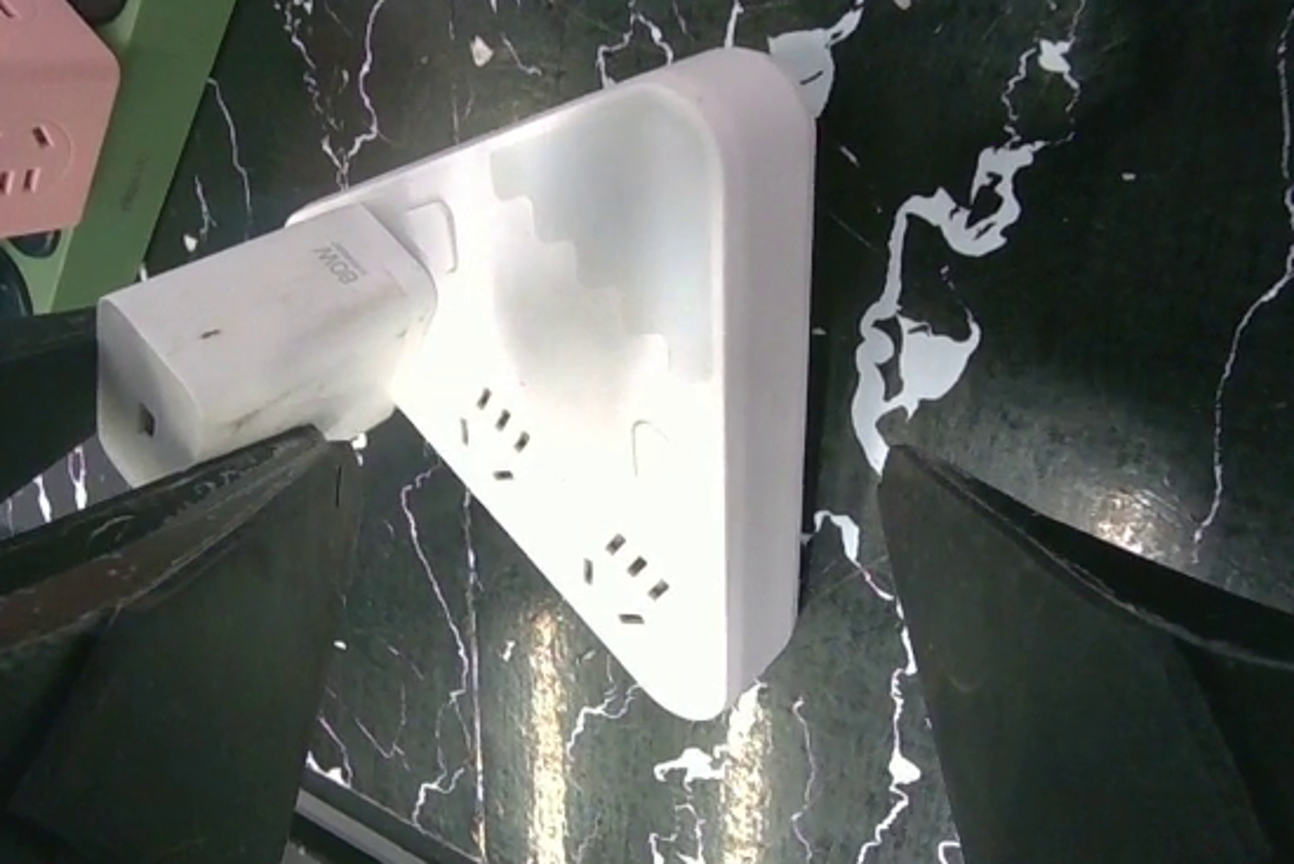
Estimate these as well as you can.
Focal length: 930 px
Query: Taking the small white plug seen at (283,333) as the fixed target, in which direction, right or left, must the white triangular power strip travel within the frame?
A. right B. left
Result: B
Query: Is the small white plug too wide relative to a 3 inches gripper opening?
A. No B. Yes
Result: A
